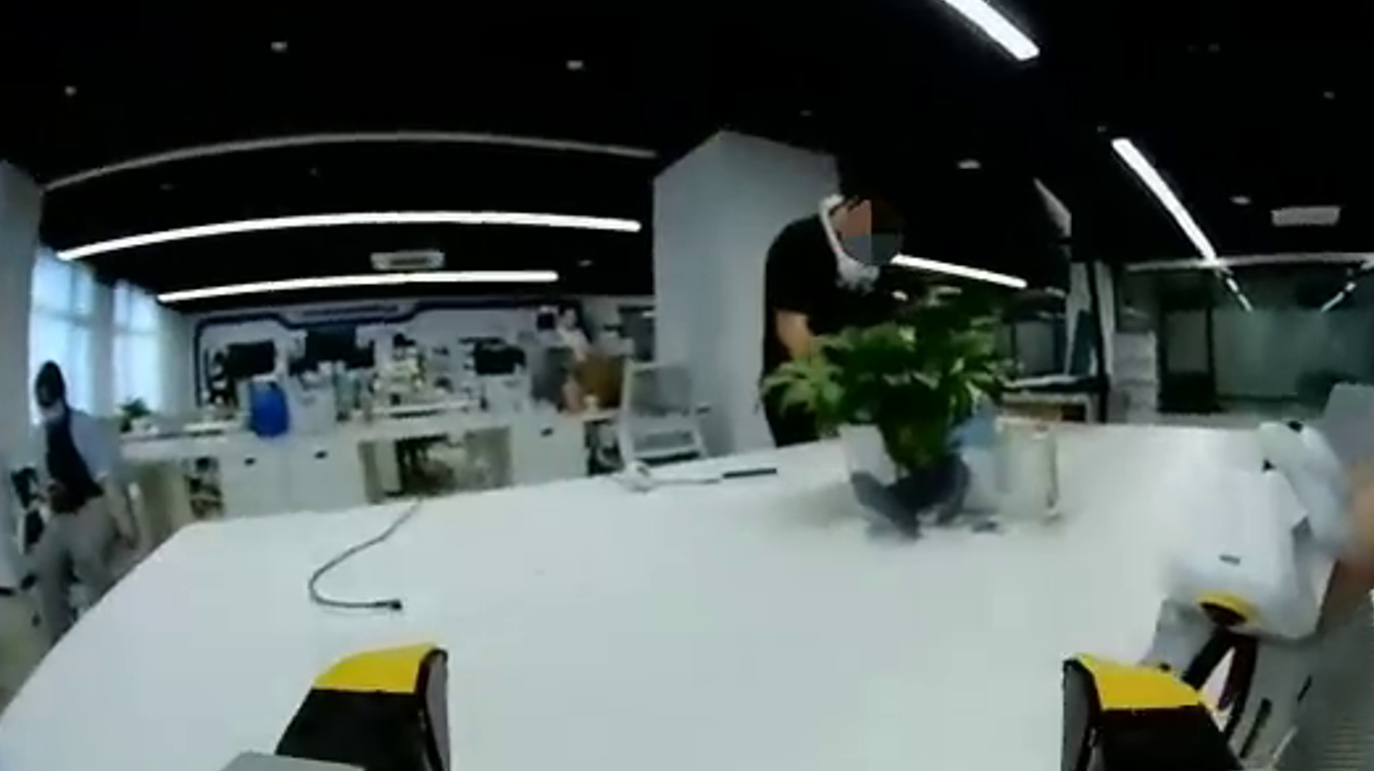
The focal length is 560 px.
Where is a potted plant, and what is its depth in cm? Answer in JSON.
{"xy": [896, 388], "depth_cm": 77.5}
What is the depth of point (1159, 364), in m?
4.826
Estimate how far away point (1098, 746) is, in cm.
6.4
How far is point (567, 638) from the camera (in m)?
0.444
